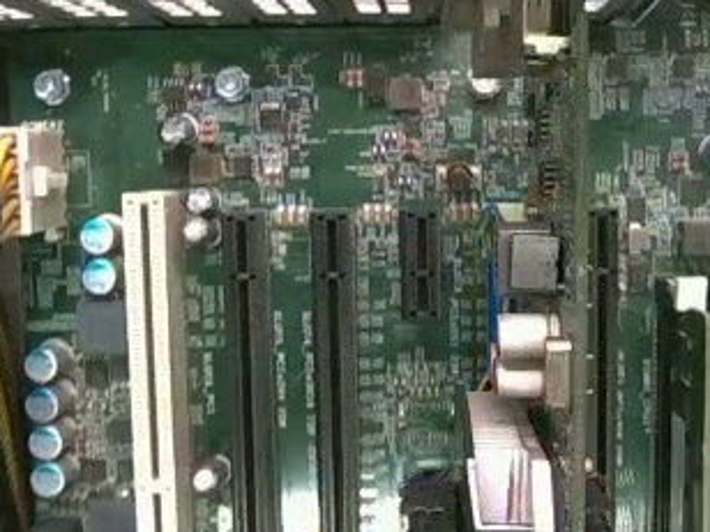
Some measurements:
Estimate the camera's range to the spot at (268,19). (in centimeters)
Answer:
About 20.5 cm
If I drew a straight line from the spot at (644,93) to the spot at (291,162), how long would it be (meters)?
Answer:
About 0.085 m
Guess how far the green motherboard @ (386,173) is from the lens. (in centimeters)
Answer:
About 21.5 cm
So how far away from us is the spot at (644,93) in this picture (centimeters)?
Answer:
About 20.7 cm
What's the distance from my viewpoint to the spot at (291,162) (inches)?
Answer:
About 8.5 in
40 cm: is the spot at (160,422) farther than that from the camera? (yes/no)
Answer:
No
